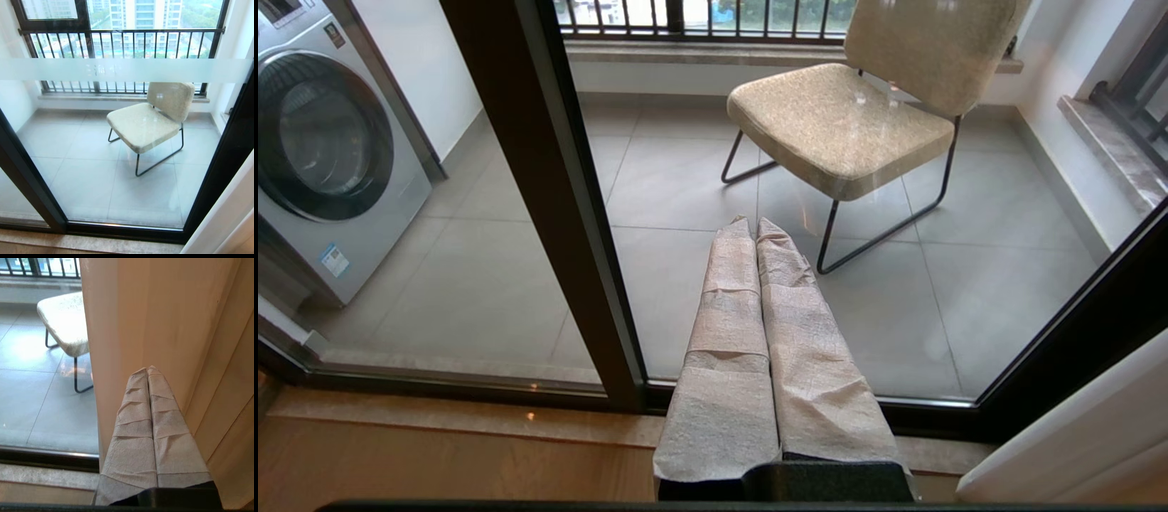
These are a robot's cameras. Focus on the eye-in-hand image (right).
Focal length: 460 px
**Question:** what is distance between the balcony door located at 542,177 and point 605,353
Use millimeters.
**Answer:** 493 millimeters

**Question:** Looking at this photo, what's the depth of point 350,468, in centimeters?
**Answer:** 117.4 centimeters

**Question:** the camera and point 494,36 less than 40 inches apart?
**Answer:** yes

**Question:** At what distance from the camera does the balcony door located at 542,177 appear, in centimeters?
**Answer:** 65.1 centimeters

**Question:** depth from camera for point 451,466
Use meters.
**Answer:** 1.175 meters

